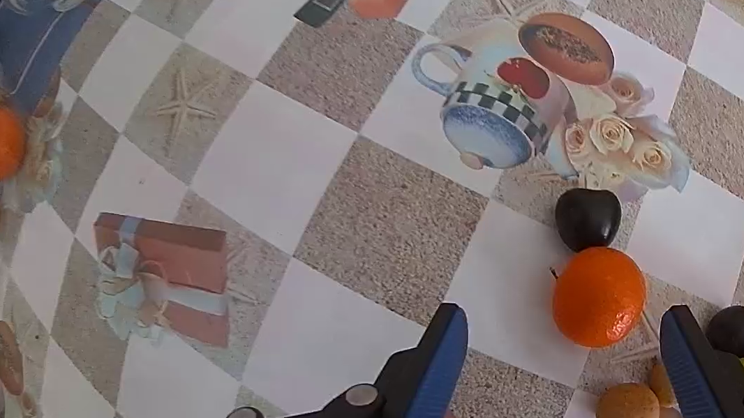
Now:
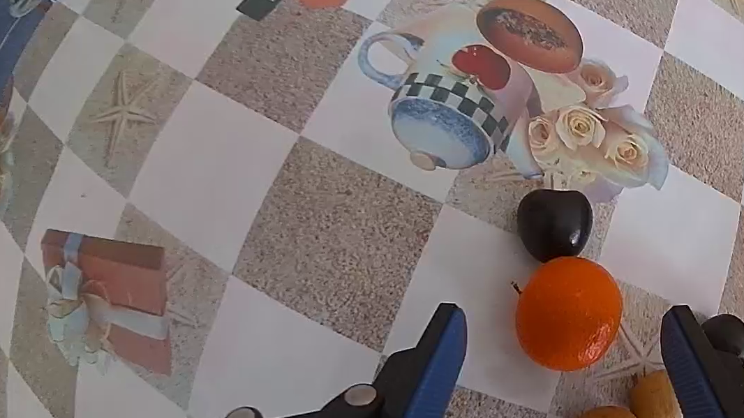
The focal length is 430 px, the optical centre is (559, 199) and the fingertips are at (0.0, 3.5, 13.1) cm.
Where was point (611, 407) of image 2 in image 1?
[632, 384]
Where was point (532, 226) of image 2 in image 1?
[568, 220]
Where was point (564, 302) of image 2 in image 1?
[594, 288]
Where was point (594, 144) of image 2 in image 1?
[623, 150]
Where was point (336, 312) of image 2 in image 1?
[390, 292]
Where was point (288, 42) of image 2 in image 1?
[345, 49]
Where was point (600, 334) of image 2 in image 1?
[625, 318]
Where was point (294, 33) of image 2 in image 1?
[351, 41]
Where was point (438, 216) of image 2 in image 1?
[485, 210]
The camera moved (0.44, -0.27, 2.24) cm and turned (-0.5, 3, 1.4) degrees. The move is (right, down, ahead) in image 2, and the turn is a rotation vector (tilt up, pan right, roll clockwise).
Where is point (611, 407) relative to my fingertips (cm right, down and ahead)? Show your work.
Same point in image 1: (632, 384)
Lens distortion: too large to triangulate
Depth by eye ≈ 14.7 cm
Right of the camera ≈ 1.9 cm
Down from the camera ≈ 7.8 cm
From the fingertips = (right, down, depth) - fingertips = (1.9, 7.8, 14.7) - (0.0, 3.5, 13.1) = (1.9, 4.3, 1.6) cm
Between the fingers? no
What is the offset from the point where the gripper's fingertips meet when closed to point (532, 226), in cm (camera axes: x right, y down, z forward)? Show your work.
Same point in image 1: (568, 220)
Lens distortion: small
With the camera's turn undone = (568, 220) rotated by (0.5, -3, -1.4) degrees = (546, 216)
Shift in x = 546 - 532 = 14 px
Pixels from centre = 546 - 559 = -13 px
Depth = (focal length * move right - pixels from centre * move ahead) / shift = (430 * 0.44 - (-13) * 2.24) / 14 = (189.2 - (-29.12)) / 14 = 218.32 / 14 = 15.6 cm
Right of the camera = (x - centre x) * depth / focal length = (532 - 559) * 15.6 / 430 = -1.0 cm
Down from the camera = (y - centre y) * depth / focal length = (226 - 199) * 15.6 / 430 = 1.0 cm
From the fingertips = (right, down, depth) - fingertips = (-1.0, 1.0, 15.6) - (0.0, 3.5, 13.1) = (-1.0, -2.5, 2.5) cm
Between the fingers? no
